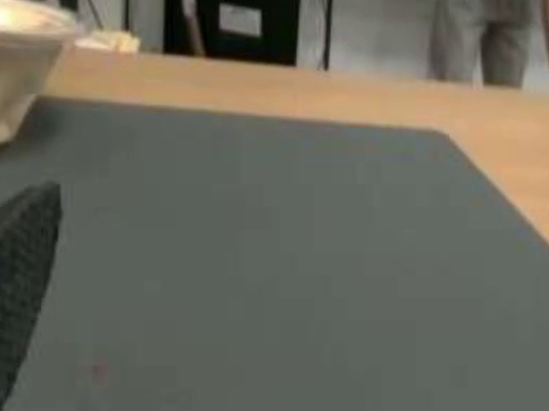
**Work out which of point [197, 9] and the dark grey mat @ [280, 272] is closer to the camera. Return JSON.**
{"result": "dark grey mat @ [280, 272]"}

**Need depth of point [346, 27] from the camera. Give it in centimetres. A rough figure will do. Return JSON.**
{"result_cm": 289}

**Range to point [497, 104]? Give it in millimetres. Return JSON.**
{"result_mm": 756}

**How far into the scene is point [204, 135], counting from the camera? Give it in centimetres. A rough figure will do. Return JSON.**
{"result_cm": 53}

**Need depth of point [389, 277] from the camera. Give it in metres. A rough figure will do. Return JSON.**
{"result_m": 0.34}

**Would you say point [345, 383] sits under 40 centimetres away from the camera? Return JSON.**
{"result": true}

